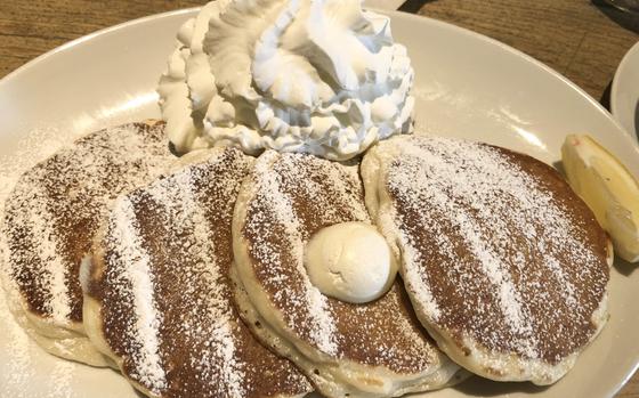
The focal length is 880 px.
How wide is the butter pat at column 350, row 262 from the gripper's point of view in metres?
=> Approx. 0.035 m
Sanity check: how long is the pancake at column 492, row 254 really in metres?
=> Approx. 0.111 m
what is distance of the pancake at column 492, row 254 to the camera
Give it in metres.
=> Approx. 0.345 m
